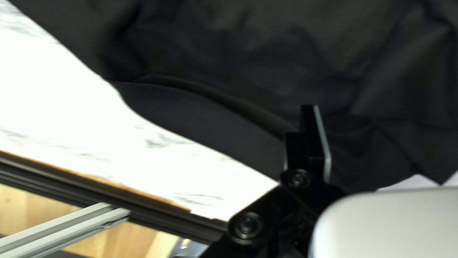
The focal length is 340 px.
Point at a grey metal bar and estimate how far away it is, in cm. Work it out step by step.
Location: (40, 241)
Edge pixels: (41, 223), (52, 252)
Size in the image = sqrt((52 - 41)^2 + (252 - 223)^2) = 31 px
Real size: about 2.5 cm
Depth = focal length * real size / size in the image = 340 * 2.5 / 31 = 27.4 cm
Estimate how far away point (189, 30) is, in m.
0.192
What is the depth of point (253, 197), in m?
0.310
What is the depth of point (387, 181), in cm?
23.4
